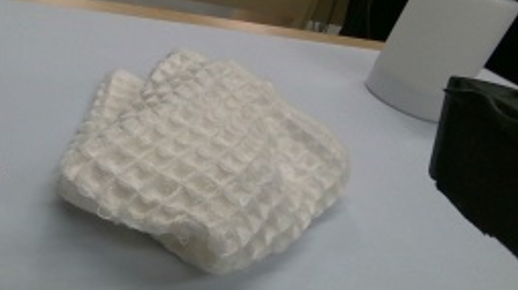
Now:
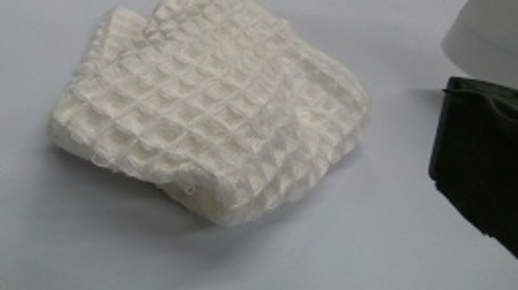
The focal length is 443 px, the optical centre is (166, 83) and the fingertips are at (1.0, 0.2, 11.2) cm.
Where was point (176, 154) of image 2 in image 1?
[172, 207]
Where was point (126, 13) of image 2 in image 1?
[125, 75]
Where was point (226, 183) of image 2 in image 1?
[216, 234]
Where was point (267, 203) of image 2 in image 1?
[254, 253]
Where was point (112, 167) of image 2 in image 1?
[115, 219]
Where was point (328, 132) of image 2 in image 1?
[310, 187]
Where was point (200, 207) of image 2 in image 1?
[193, 257]
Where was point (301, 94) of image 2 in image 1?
[285, 152]
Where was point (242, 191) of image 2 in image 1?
[231, 241]
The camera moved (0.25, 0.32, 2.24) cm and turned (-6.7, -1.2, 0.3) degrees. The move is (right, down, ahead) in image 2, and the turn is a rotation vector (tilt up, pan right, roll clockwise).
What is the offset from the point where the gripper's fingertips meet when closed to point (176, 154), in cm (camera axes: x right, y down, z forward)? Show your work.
Same point in image 1: (172, 207)
Lens distortion: small
Without the rotation = (172, 207) rotated by (6.7, 1.2, -0.3) degrees = (182, 153)
Disparity in x = 182 - 176 = 6 px, too small to triangulate
Depth: about 14.8 cm
Right of the camera = (x - centre x) * depth / focal length = (176 - 166) * 14.8 / 443 = 0.3 cm
Down from the camera = (y - centre y) * depth / focal length = (154 - 83) * 14.8 / 443 = 2.4 cm
From the fingertips = (right, down, depth) - fingertips = (0.3, 2.4, 14.8) - (1.0, 0.2, 11.2) = (-0.7, 2.2, 3.6) cm
Between the fingers? no
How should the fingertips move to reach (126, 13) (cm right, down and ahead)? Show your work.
Same point in image 1: (125, 75)
Lens distortion: small
Without the rotation = (125, 75) rotated by (6.7, 1.2, -0.3) degrees = (134, 23)
Disparity in y = 23 - 13 = 10 px
Pixels from centre = 23 - 83 = -60 px
Depth = (focal length * move down - pixels from centre * move ahead) / disparity = (443 * 0.32 - (-60) * 2.24) / 10 = (141.76 - (-134.4)) / 10 = 276.16 / 10 = 27.6 cm
Right of the camera = (x - centre x) * depth / focal length = (126 - 166) * 27.6 / 443 = -2.5 cm
Down from the camera = (y - centre y) * depth / focal length = (13 - 83) * 27.6 / 443 = -4.4 cm
From the fingertips = (right, down, depth) - fingertips = (-2.5, -4.4, 27.6) - (1.0, 0.2, 11.2) = (-3.5, -4.6, 16.4) cm
Between the fingers? no
